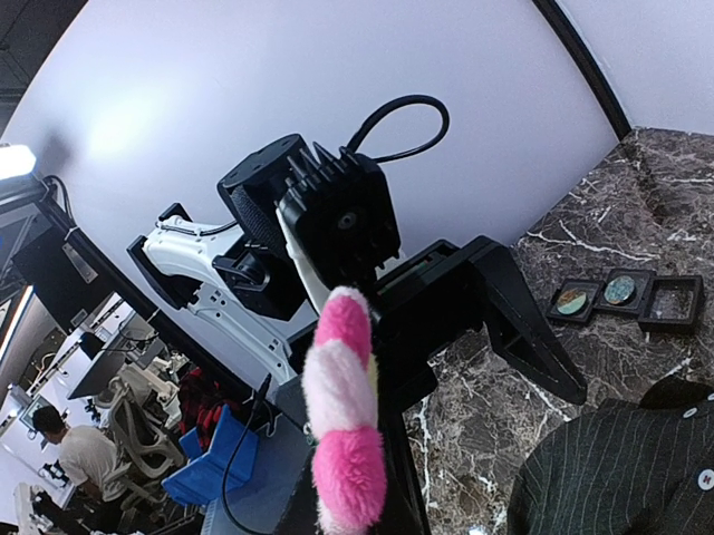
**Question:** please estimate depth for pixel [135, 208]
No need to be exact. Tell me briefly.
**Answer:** By my estimate, pixel [135, 208] is 66 cm from the camera.

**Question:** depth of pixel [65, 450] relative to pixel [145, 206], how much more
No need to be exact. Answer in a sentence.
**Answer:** The depth gap between pixel [145, 206] and the farther pixel [65, 450] is 117 cm.

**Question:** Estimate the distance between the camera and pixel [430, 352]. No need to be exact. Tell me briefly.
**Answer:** The distance from the camera to pixel [430, 352] is 20 cm.

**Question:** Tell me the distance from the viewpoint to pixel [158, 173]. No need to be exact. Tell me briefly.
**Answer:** Pixel [158, 173] sits 63 cm from the camera.

